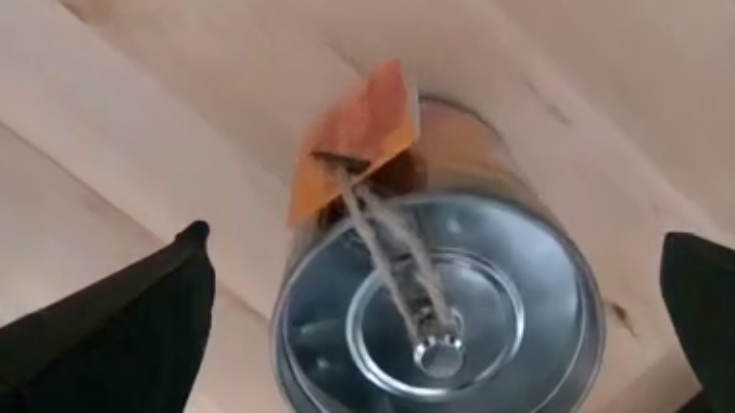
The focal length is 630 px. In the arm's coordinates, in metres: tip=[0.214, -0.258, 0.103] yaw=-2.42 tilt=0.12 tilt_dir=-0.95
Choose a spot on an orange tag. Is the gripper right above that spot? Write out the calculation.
Orange tag: pixel (354, 143)
Going straight down, the gripper lands at: (437, 224)
Error right in the image ≈ -0.018 m
Error up in the image ≈ 0.014 m
Image right, in the arm's axes = (cos(yaw), sin(yaw)) = (cos(-2.42), sin(-2.42)) = (-0.751, -0.661)
Image up, in the arm's axes = (-sin(yaw), cos(yaw)) = (0.661, -0.751)
Move = error right * image right + error up * image up = -0.018 * (-0.751, -0.661) + 0.014 * (0.661, -0.751) = (0.023, 0.001) m
Target = tip + move = (0.214, -0.258) + (0.023, 0.001) = (0.237, -0.257) m
Length of the move = sqrt(0.023^2 + 0.001^2) = 0.023 m
Lined up (within 0.02 m)? 0.023 >= 0.02, so no
